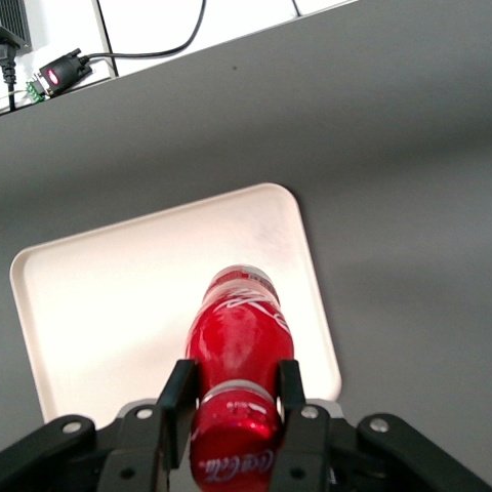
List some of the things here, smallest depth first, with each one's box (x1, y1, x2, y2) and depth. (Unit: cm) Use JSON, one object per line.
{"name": "black cable connector", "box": [27, 49, 92, 102], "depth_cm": 46.8}
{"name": "white tray", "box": [11, 183, 340, 427], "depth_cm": 48.1}

